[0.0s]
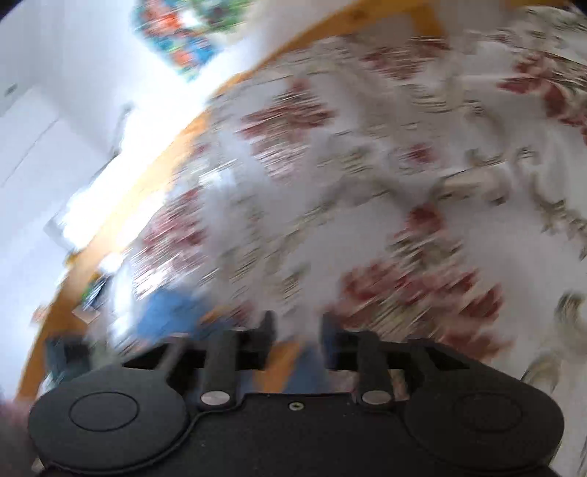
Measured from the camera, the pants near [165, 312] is 15 in away.
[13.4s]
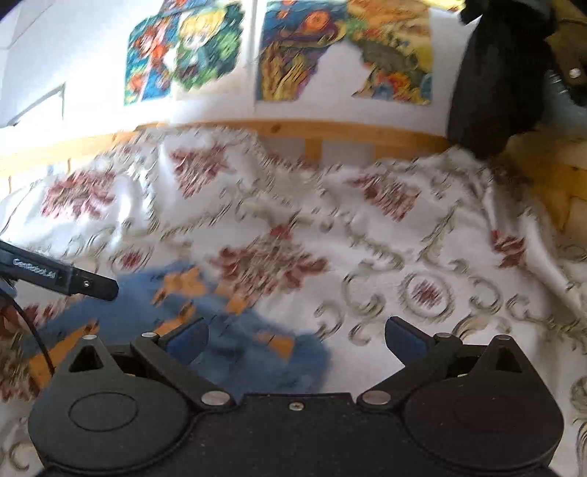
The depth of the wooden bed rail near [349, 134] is 27 in.
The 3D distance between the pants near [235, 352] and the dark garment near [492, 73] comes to 24 in.
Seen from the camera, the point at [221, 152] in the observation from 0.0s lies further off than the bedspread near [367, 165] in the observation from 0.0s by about 7 in.
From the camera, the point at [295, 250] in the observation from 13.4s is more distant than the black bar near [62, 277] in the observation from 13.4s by 10 in.
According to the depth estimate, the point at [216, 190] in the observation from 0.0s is 17 in from the camera.
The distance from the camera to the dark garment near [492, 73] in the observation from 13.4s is 13 in.
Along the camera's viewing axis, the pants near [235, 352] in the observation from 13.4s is 6 in out.
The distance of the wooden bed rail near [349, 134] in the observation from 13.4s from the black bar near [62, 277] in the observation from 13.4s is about 28 in.
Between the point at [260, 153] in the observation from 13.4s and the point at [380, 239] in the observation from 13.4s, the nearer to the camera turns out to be the point at [380, 239] in the observation from 13.4s.
